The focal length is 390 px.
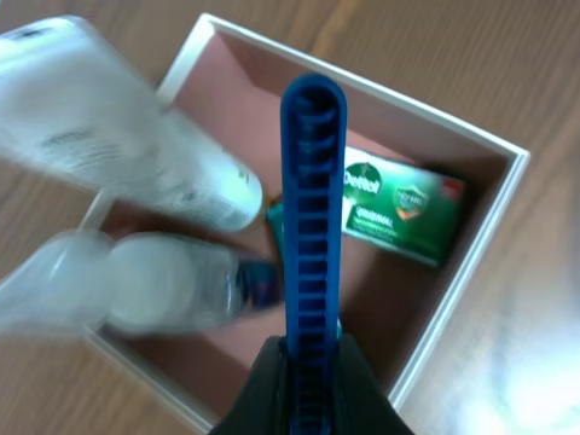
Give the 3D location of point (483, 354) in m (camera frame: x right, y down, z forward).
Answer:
(0.124, 0.088, 0.246)

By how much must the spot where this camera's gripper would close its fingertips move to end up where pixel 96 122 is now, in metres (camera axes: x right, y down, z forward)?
(-0.065, -0.065, 0.034)

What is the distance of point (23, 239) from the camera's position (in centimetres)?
34.5

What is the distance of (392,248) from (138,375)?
163 mm

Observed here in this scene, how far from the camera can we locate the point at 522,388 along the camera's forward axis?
23.8cm

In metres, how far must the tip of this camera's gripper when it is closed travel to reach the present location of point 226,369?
0.20

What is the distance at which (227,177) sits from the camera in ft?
0.70

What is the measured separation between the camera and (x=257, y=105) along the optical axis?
0.31 m

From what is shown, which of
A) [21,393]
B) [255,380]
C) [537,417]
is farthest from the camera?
[21,393]

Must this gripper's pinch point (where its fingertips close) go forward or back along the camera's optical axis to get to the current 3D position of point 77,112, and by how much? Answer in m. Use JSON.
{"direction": "forward", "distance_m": 0.028}

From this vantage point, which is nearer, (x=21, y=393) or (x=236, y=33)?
(x=236, y=33)

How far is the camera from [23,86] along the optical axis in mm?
111

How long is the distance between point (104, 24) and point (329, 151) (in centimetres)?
38.0

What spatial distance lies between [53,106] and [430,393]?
0.26 meters

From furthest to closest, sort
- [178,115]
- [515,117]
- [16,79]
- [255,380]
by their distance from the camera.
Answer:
[515,117] → [178,115] → [16,79] → [255,380]

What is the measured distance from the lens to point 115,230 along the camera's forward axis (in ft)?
0.80

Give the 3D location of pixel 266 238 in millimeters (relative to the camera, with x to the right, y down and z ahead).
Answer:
(-17, 15, 289)

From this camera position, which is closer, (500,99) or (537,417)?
(537,417)

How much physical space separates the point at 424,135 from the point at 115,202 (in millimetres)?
181

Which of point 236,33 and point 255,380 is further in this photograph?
point 236,33

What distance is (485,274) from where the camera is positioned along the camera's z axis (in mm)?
253

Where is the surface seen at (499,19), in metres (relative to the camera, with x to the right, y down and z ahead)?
(0.151, -0.142, 0.275)

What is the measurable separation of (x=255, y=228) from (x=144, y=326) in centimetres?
12.9

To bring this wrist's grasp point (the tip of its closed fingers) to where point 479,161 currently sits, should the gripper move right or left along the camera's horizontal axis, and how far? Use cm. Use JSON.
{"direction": "right", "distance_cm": 9.8}

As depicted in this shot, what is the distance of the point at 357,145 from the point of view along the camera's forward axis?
0.892 ft

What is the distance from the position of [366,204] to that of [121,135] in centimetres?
15.5

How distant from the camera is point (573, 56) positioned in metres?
0.26
